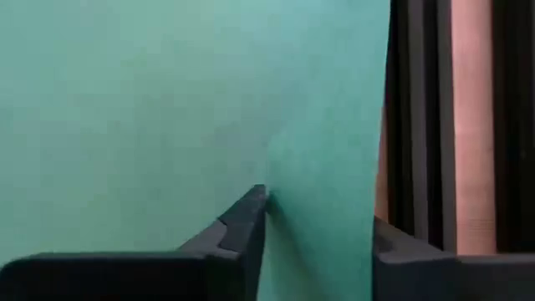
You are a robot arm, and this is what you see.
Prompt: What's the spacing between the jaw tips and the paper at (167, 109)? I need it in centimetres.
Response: 6.9

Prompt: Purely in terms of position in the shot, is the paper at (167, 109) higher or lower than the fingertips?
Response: higher

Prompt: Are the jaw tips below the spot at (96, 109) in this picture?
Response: yes

